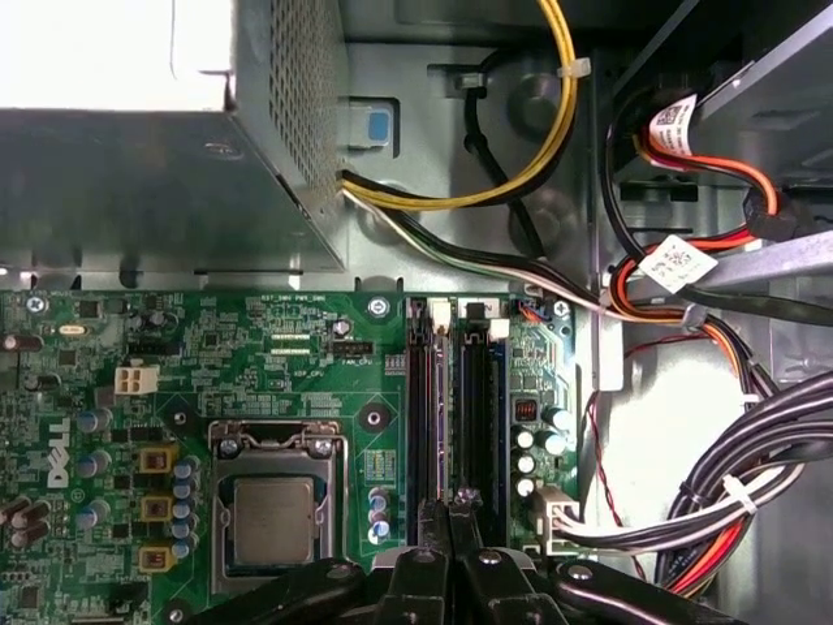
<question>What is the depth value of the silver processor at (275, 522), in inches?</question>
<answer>7.6in</answer>
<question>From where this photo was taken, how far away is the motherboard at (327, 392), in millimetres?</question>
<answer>203mm</answer>
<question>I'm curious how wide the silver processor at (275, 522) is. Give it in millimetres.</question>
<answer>31mm</answer>
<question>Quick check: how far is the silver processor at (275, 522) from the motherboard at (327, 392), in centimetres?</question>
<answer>5.2cm</answer>
